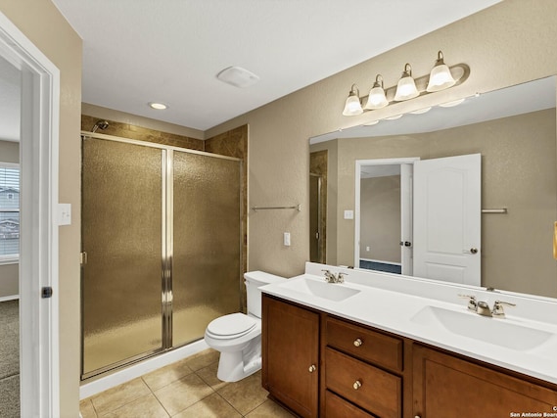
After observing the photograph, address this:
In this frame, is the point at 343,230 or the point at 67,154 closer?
the point at 67,154

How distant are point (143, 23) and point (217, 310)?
246 cm

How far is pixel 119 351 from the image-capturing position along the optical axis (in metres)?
2.13

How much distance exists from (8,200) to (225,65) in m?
4.17

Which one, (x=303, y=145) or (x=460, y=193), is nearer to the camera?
(x=460, y=193)

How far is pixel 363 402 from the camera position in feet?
4.22

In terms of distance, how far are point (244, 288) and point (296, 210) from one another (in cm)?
118

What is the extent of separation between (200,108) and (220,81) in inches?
24.9

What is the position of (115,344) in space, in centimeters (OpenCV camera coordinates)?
(-129, 107, 210)

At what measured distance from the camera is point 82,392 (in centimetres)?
189

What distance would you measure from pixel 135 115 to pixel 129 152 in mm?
984

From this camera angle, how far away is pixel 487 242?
137cm

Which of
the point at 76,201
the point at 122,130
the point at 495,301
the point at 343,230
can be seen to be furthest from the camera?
the point at 122,130

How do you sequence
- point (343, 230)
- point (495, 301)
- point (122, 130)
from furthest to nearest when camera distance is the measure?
1. point (122, 130)
2. point (343, 230)
3. point (495, 301)

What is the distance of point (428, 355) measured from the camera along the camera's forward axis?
1.08m

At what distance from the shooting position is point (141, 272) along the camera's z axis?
87.9 inches

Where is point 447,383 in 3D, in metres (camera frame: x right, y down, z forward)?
(0.67, 0.68, 1.03)

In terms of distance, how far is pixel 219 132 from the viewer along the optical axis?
3232 millimetres

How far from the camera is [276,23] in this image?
1.50m

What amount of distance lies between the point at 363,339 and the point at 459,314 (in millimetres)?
496

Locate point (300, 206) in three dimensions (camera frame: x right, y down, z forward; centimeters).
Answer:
(19, -3, 228)

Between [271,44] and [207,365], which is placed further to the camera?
[207,365]

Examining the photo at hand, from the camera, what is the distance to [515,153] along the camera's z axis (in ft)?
4.22
